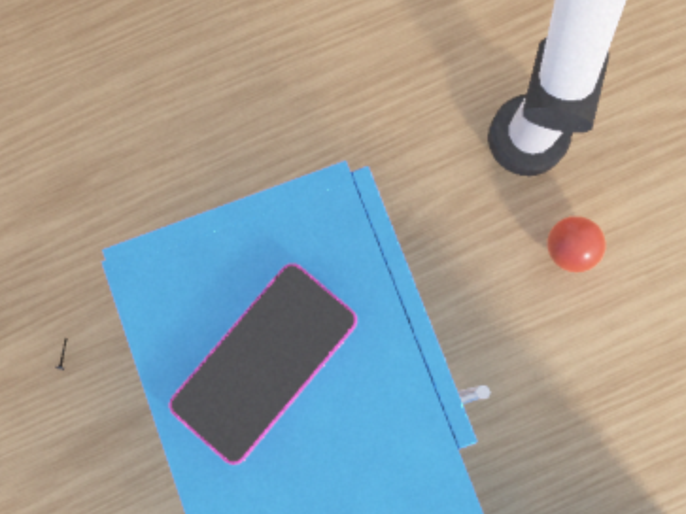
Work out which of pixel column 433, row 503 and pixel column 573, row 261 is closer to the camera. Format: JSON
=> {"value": "pixel column 433, row 503"}
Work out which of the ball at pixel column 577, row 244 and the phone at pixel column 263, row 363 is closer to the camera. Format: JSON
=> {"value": "phone"}
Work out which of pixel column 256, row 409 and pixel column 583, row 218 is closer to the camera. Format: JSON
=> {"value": "pixel column 256, row 409"}
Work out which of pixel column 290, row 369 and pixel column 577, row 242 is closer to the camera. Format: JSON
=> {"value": "pixel column 290, row 369"}
